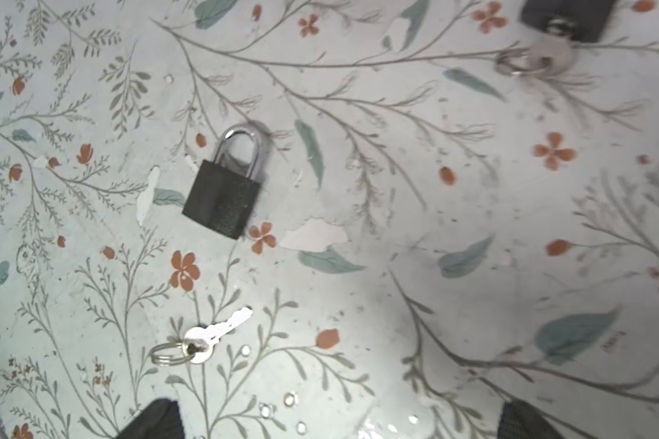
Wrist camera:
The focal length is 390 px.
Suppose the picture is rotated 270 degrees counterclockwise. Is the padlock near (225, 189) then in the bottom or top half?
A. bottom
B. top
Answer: B
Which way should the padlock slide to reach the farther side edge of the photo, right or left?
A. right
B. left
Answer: A
